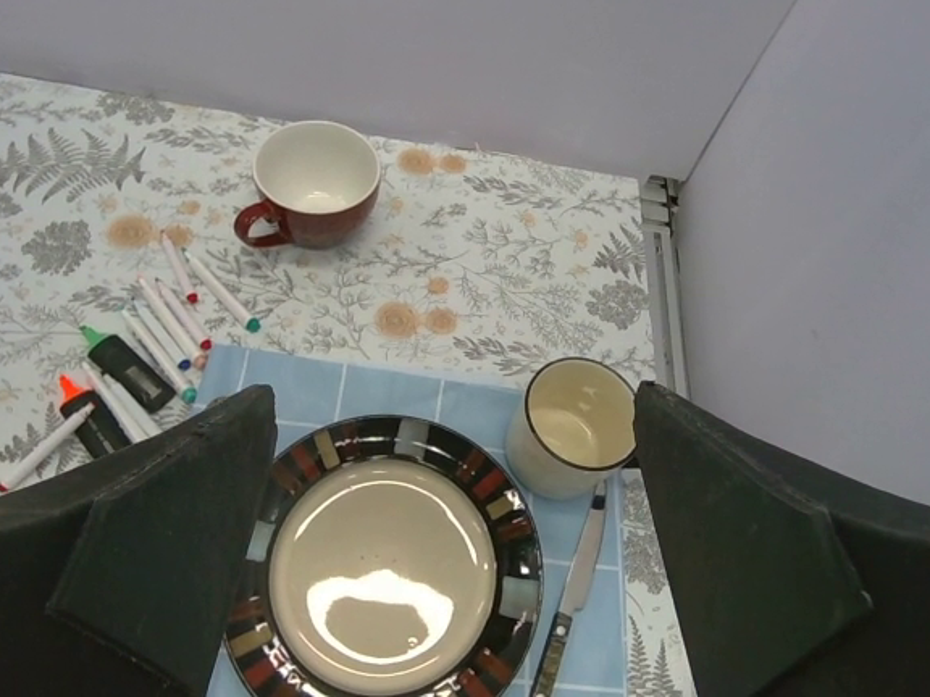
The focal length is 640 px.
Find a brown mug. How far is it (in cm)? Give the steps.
Location: (315, 168)
Edges: (295, 243), (333, 123)
Span in the image = sqrt((333 - 295)^2 + (243 - 123)^2) = 126 px
Physical span: about 11.5 cm
Depth = focal length * physical span / span in the image = 640 * 11.5 / 126 = 58.4 cm
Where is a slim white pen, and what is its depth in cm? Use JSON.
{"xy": [78, 418], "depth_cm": 46.4}
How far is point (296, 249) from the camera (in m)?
0.60
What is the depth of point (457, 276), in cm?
61.2
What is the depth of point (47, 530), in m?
0.07
